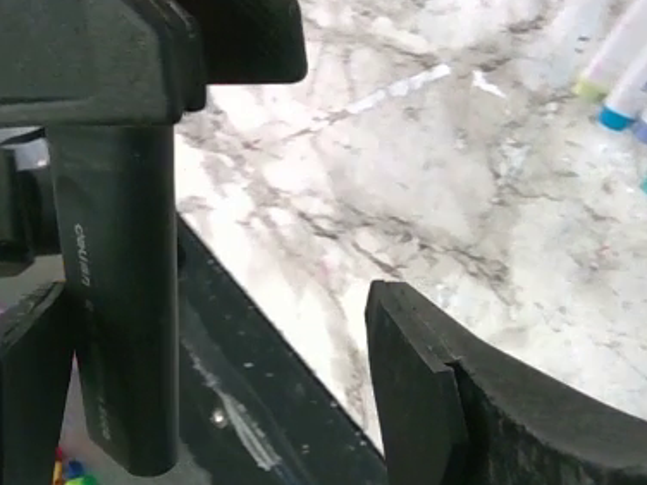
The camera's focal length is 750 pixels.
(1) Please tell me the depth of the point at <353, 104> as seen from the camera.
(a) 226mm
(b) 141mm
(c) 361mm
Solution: c
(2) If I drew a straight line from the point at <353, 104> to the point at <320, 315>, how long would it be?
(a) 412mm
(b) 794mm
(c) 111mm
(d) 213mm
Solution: c
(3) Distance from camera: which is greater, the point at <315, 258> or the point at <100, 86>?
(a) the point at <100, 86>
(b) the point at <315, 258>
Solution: b
